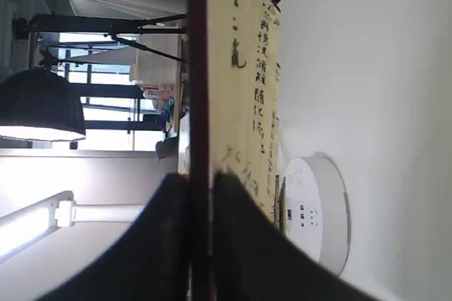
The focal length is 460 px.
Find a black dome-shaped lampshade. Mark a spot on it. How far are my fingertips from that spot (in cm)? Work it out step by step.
Where the fingertips would meet: pixel (200, 209), depth: about 12.1 cm
Black dome-shaped lampshade: pixel (33, 106), depth: about 340.9 cm
Forward = object depth - fingertip depth = 340.9 - 12.1 = 328.8 cm
Right of the fingertips: about -121.7 cm
Down from the fingertips: about 5.3 cm
Total distance = sqrt(forward^2 + right^2 + down^2) = sqrt(328.8^2 + (-121.7)^2 + 5.3^2) = 350.6 cm
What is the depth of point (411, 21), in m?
0.415
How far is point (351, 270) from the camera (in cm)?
49.5
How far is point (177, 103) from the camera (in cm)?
279.7
